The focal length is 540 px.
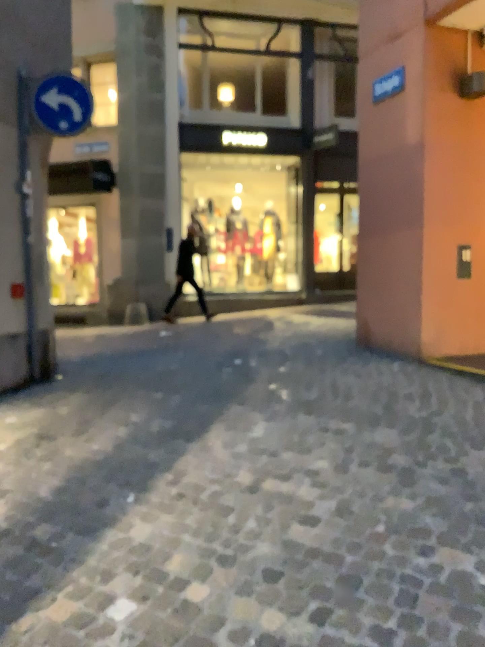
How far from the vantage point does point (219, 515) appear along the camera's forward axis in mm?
2412

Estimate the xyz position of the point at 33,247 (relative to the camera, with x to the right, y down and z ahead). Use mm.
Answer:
(-1823, -600, 4742)

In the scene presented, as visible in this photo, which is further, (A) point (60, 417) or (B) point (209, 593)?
(A) point (60, 417)

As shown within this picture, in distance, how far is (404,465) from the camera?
9.11ft

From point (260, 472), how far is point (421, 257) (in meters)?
2.79

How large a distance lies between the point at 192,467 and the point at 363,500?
37.1 inches

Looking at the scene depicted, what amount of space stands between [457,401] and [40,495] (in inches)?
105

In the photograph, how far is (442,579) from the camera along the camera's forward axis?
1.89 meters

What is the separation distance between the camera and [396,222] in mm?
4918

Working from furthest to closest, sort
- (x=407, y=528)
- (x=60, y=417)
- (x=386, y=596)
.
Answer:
(x=60, y=417) > (x=407, y=528) > (x=386, y=596)

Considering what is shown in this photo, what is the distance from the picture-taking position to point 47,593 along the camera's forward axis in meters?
1.96

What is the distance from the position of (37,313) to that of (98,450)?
2010mm

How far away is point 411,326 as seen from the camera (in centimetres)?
484

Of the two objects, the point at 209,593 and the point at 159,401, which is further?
the point at 159,401

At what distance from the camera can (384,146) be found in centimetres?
498

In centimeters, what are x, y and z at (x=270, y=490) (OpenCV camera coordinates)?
(14, 84, 261)

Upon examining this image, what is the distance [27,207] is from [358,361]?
3184 millimetres

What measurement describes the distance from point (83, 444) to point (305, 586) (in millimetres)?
1882

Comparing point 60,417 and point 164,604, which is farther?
point 60,417

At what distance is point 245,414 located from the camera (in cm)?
368

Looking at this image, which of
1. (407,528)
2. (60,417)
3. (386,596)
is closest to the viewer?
(386,596)

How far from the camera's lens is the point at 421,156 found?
466 cm

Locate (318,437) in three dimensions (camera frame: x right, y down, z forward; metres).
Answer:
(0.46, 0.72, 3.22)
